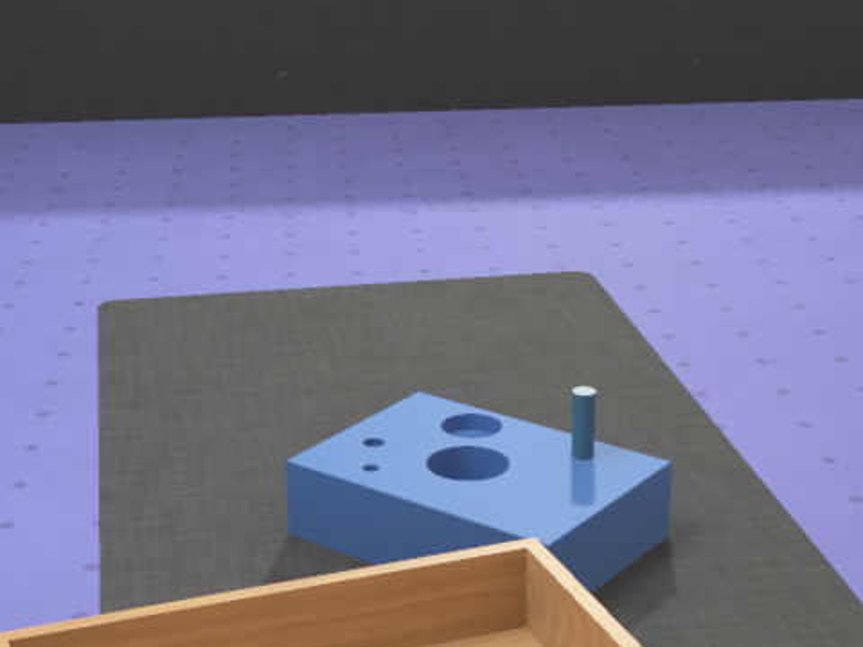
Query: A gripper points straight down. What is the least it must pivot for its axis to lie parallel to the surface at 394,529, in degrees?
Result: About 0°.
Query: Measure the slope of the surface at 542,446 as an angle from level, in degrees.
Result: About 0°.
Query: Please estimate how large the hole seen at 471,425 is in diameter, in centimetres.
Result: About 2.9 cm.
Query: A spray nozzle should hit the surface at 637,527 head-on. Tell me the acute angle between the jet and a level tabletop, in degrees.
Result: About 0°.
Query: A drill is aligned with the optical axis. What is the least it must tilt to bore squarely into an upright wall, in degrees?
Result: About 20°.
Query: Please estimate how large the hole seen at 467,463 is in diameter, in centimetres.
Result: About 3.8 cm.
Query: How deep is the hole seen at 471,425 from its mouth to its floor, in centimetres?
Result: About 0.9 cm.
